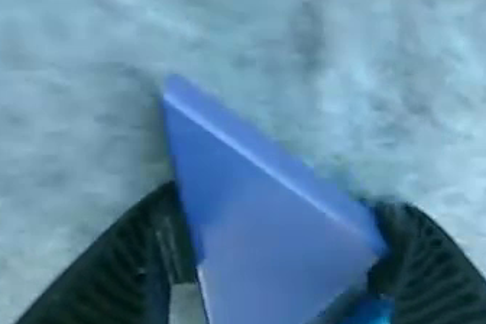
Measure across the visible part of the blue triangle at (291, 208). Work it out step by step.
Actual size ≈ 2.6 cm
Endpoints: (191, 230), (347, 196)
Apparent size = √((347 - 191)² + (230 - 196)²) = 160 px
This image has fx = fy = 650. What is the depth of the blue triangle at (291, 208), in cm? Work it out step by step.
Distance = focal length × actual size / apparent size = 650 × 2.6 / 160 = 10.6 cm
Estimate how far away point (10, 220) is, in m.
0.119
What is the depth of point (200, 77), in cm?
10.6
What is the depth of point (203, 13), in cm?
10.2
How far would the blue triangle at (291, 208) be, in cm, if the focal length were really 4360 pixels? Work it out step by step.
Distance = focal length × actual size / apparent size = 4360 × 2.6 / 160 = 70.8 cm
